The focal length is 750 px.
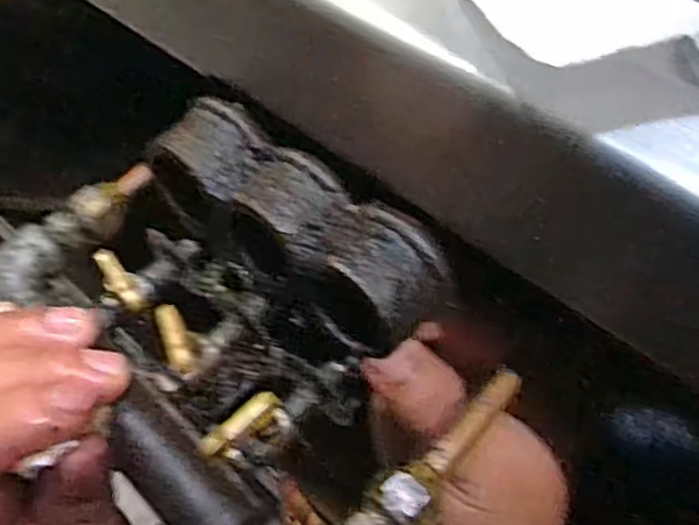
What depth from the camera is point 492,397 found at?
0.230 m

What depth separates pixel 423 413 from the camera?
24.2cm

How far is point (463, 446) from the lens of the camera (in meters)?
0.224

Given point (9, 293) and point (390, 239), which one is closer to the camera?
point (390, 239)

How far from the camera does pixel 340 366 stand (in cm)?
23.9

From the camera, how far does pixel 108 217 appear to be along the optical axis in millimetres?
275

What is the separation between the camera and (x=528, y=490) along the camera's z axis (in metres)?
0.252

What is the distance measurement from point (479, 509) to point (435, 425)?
0.034m

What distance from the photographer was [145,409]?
0.226m

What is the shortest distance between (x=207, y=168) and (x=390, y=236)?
2.43 inches

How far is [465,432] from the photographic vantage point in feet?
0.736

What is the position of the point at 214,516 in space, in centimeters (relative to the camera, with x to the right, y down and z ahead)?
(-3.8, 7.2, 20.8)

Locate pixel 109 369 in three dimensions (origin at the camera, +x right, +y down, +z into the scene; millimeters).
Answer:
(-72, 32, 218)

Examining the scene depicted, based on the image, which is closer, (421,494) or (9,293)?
(421,494)

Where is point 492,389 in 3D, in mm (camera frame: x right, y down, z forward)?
(44, 39, 230)

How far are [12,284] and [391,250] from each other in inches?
5.52

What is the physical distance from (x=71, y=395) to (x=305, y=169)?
0.093 m

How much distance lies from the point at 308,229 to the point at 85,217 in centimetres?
10.0

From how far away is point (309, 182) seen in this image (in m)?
0.221

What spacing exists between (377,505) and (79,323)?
10.7 centimetres
